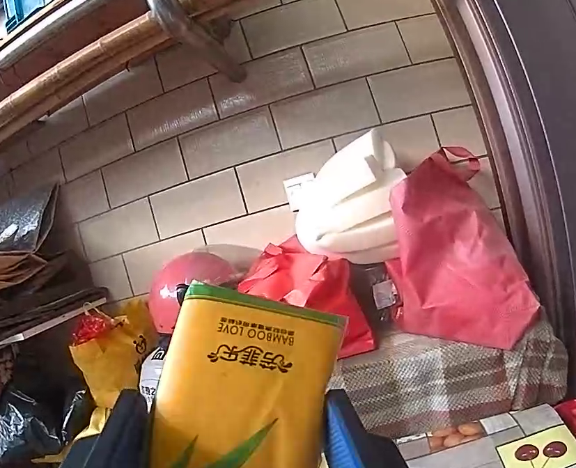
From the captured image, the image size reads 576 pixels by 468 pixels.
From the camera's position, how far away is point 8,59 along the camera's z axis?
28.84 inches

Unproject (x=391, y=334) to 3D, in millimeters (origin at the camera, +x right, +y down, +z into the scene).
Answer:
(222, 206, 870)

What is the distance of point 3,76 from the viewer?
0.764 m

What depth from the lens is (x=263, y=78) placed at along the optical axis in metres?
1.121

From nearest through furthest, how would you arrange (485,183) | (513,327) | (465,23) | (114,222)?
(513,327) < (465,23) < (485,183) < (114,222)

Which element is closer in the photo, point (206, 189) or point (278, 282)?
point (278, 282)

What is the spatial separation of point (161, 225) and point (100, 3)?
66.6 cm

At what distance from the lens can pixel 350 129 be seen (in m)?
1.095

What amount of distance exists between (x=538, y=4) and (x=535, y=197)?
38.6 cm

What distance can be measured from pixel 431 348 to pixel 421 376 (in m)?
0.056

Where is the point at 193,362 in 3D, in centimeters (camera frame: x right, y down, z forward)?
(-2.5, 3.4, 11.0)

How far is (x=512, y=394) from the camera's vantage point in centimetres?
67.9

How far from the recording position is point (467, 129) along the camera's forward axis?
3.418 ft

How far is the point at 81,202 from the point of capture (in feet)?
4.062

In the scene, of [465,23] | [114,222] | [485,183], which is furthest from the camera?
[114,222]

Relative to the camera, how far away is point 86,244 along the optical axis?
4.086 feet

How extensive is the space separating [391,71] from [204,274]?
714mm

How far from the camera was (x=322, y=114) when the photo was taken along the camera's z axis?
110.5 centimetres

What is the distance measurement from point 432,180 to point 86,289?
3.269 ft

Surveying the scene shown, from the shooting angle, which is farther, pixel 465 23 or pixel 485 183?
pixel 485 183

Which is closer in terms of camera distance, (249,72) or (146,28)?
(146,28)

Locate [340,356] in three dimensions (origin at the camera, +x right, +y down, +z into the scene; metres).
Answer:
(0.107, 0.241, 0.826)

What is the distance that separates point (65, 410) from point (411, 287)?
3.076 ft
